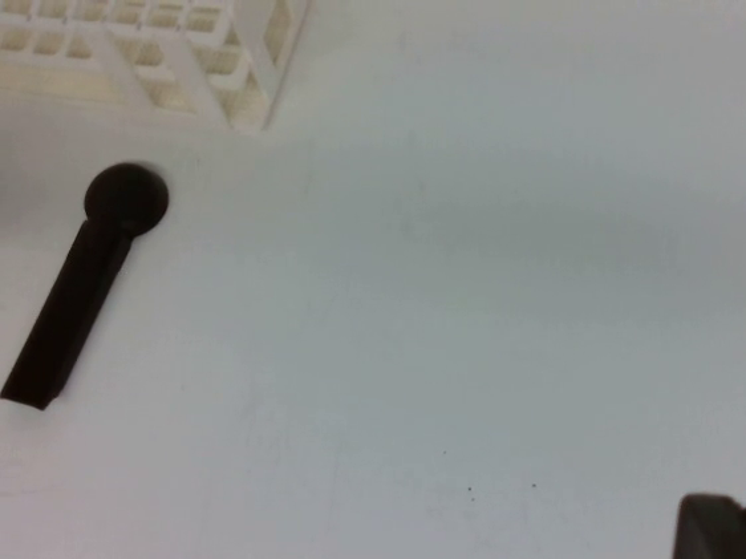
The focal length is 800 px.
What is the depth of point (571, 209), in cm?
43.8
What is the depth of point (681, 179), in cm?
43.7
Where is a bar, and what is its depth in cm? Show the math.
Location: (86, 286)
Edge pixels: (25, 403), (143, 166)
Apparent size = √((143 − 25)² + (403 − 166)²) = 265 px
True size ≈ 14.2 cm
Distance from the camera = focal length × true size ÷ apparent size = 800 × 14.2 ÷ 265 = 42.9 cm
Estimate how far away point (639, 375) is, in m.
0.404
